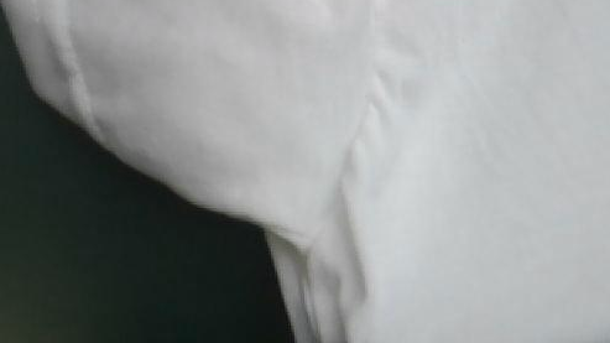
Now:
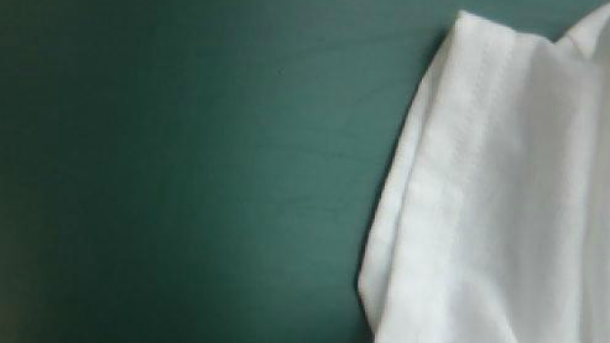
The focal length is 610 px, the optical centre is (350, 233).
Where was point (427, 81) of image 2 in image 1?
out of view
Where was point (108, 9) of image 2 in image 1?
out of view
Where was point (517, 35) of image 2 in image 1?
out of view
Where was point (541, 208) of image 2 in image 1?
out of view
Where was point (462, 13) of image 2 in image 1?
out of view
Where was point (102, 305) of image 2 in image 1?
out of view
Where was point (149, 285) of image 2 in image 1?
out of view
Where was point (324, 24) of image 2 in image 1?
out of view
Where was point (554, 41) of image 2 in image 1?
out of view
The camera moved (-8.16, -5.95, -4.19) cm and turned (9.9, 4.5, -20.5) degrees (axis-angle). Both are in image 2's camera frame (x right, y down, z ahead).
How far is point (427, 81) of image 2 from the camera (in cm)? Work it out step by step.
Same point in image 1: out of view, so can't triangulate
Depth ~ 19.6 cm
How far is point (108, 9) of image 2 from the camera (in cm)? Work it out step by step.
Same point in image 1: out of view, so can't triangulate
Depth ~ 18.1 cm
